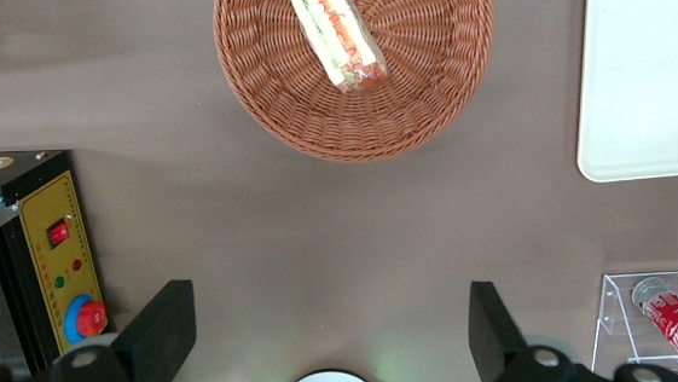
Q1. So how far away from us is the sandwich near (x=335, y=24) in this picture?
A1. roughly 45.0 cm

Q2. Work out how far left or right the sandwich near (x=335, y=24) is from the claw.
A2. 2.0 cm left

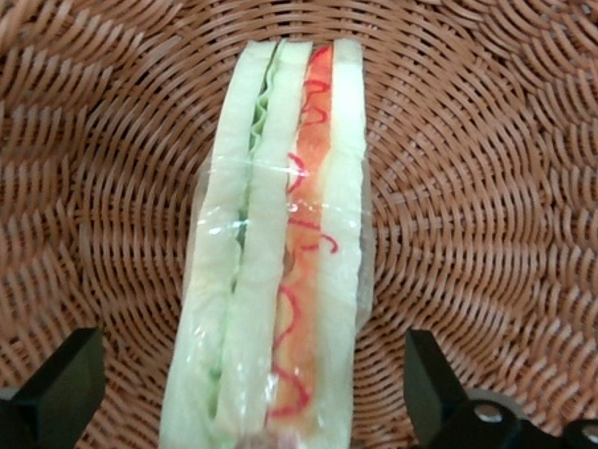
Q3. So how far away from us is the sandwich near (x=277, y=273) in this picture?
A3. roughly 14.1 cm

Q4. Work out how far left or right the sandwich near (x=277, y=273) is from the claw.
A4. 0.7 cm right

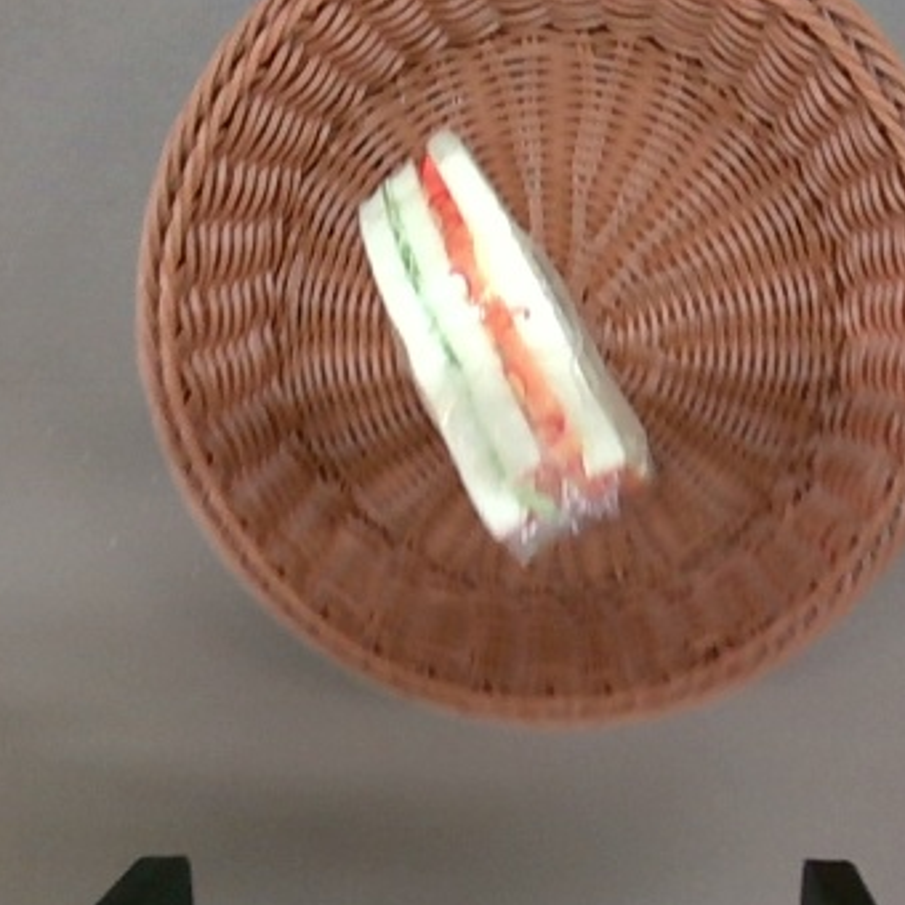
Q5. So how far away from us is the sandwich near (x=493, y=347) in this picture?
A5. roughly 32.0 cm

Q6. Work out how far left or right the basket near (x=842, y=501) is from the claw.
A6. 11.4 cm right

